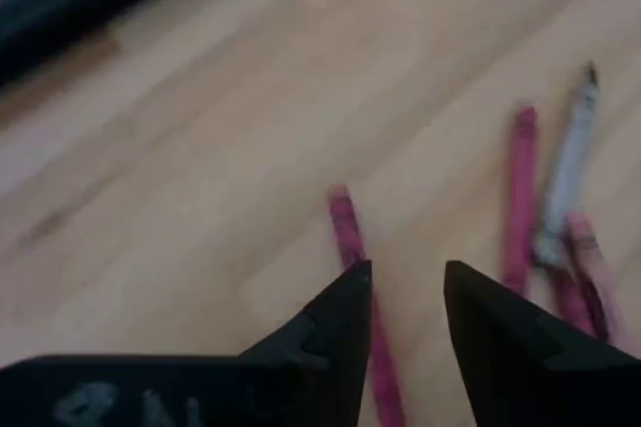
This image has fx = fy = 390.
Q: sideways + vertical offset from gripper axis to the grey crayon seen at column 560, row 197
(Unit: m)
A: 0.057 m to the right and 0.012 m up
Q: Determine the axial distance between the fingertips and the grey crayon seen at column 560, row 197. (Unit: m)
A: 0.040 m
